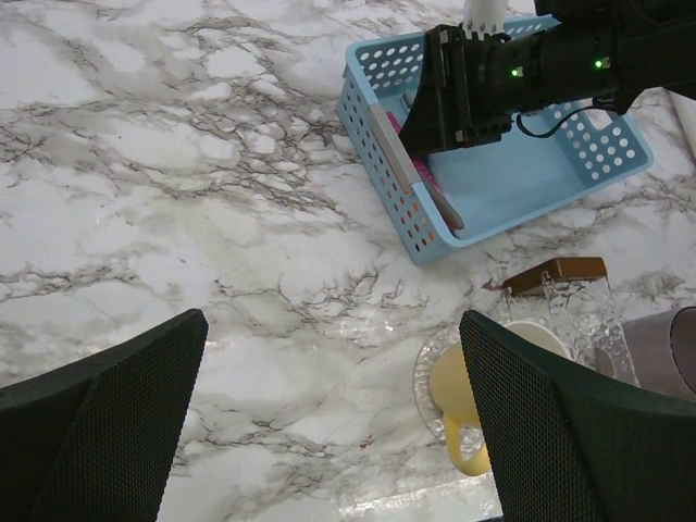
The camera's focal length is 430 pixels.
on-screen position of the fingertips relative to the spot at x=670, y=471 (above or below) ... above
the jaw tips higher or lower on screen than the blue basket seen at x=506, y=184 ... lower
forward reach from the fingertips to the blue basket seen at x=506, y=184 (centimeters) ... 30.6
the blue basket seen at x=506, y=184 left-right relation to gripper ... right
